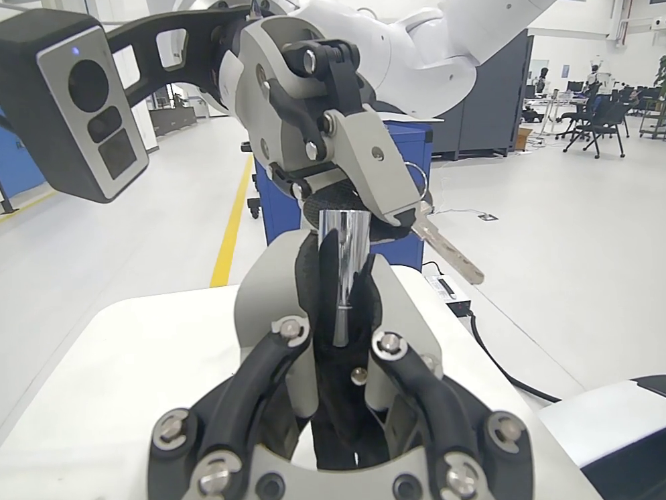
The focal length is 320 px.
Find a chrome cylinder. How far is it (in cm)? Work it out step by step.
Position in the image: (343, 263)
Endpoints: (341, 346), (345, 210)
Apparent span = √((345 − 341)² + (346 − 210)²) = 136 px
True span ≈ 4.9 cm
Distance = focal length × true span ÷ apparent span = 320 × 4.9 ÷ 136 = 11.5 cm
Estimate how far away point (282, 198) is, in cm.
110.6
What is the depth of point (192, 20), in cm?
16.0
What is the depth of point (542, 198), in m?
2.996
